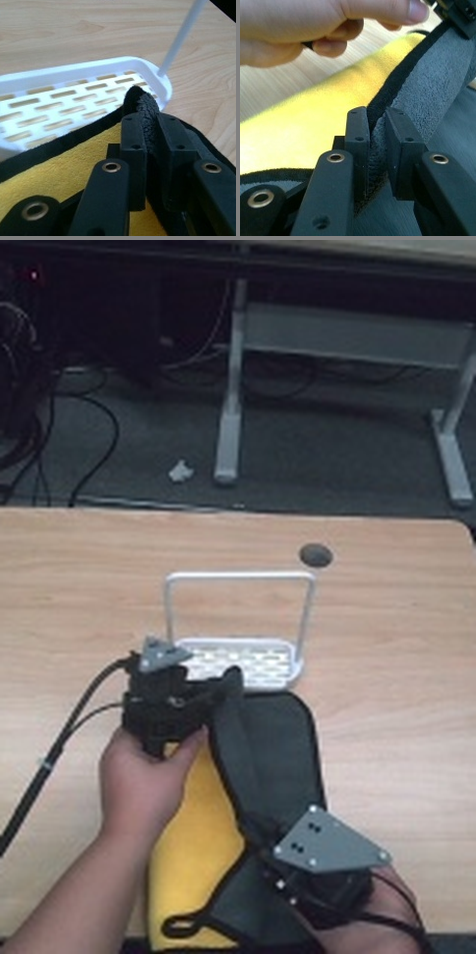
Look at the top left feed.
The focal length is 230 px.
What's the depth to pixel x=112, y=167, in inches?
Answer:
2.9 inches
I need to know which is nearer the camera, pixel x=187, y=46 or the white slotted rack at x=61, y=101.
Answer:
The white slotted rack at x=61, y=101
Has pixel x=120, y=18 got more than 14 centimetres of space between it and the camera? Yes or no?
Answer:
Yes
